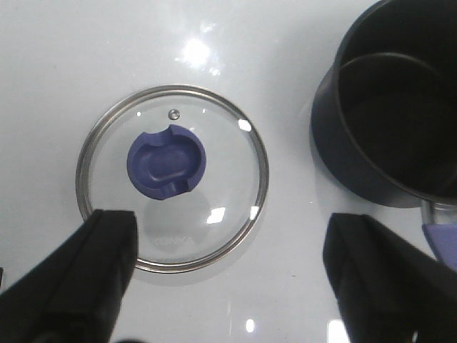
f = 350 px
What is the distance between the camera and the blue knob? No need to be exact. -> about 28 centimetres
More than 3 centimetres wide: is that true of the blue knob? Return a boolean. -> true
